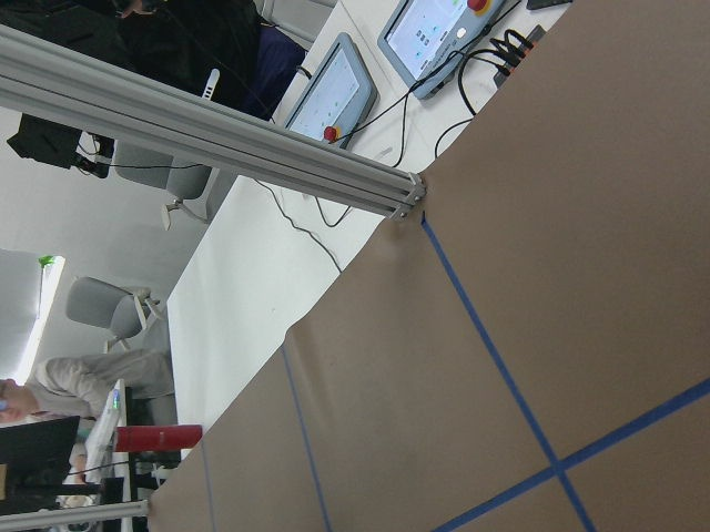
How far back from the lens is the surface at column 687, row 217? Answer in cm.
Roughly 44.0 cm.

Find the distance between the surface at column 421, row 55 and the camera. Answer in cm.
About 87.6 cm from the camera.

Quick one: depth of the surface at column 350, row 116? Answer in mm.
1018 mm or so.

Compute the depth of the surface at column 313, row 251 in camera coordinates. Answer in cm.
Roughly 110.9 cm.

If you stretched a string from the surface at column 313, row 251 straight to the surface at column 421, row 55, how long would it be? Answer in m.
About 0.450 m.

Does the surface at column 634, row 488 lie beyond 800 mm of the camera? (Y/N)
N

